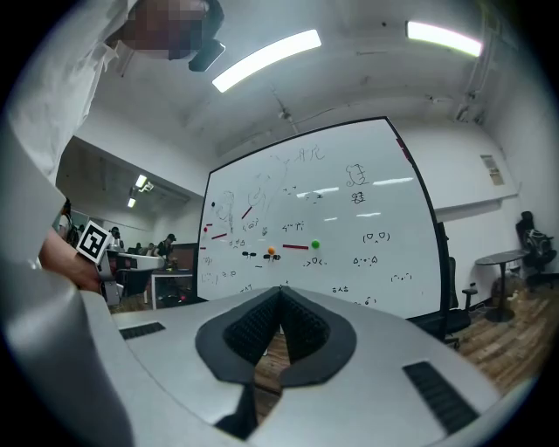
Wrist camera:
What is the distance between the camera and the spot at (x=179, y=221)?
The depth is 311.8 centimeters.
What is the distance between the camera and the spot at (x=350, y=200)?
The depth is 45.7 centimeters.
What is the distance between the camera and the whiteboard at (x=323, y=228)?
The depth is 47.8 centimeters.
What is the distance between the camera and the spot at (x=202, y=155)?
The depth is 229.3 centimeters.
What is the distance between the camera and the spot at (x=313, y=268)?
The depth is 45.8 centimeters.
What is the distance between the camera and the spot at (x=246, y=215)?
The depth is 65.4 centimeters.
